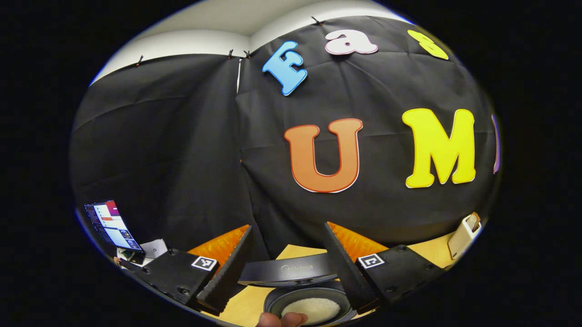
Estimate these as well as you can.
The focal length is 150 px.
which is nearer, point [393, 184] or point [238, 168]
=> point [393, 184]
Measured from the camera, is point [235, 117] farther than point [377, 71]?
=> yes
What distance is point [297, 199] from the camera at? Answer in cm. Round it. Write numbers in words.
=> sixty centimetres
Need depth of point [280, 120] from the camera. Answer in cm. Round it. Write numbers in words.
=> sixty-two centimetres
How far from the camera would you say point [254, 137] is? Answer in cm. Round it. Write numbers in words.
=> sixty-nine centimetres
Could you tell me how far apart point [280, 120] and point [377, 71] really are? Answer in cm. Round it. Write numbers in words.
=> forty-six centimetres
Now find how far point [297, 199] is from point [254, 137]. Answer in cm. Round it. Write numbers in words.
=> thirty-nine centimetres
